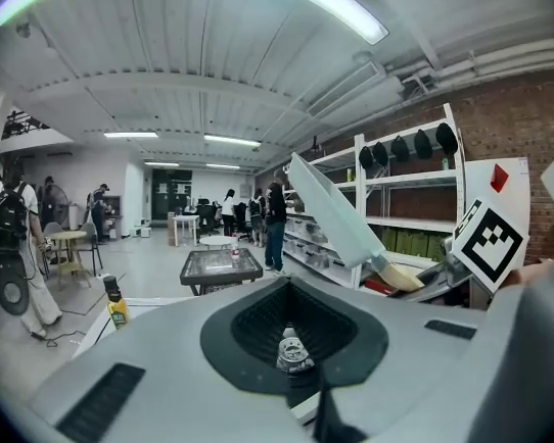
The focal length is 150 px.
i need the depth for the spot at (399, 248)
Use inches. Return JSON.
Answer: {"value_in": 55.7}
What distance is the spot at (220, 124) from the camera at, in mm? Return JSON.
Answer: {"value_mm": 2958}
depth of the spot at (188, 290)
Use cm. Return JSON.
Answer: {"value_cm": 198.2}
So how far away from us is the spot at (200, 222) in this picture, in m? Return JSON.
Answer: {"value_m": 4.073}
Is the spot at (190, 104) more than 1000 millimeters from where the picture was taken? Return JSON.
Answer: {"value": true}
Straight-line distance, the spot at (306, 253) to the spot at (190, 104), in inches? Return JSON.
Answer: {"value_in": 130.7}
